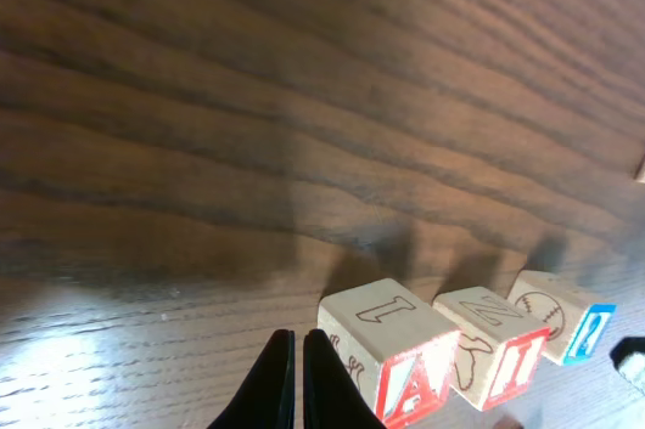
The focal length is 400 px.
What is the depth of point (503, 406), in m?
0.23
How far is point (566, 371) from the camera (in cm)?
26.0
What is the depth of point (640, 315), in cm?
29.6
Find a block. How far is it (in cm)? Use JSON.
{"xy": [394, 339], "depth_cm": 10.4}
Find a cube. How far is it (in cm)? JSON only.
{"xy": [573, 309], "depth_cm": 15.6}
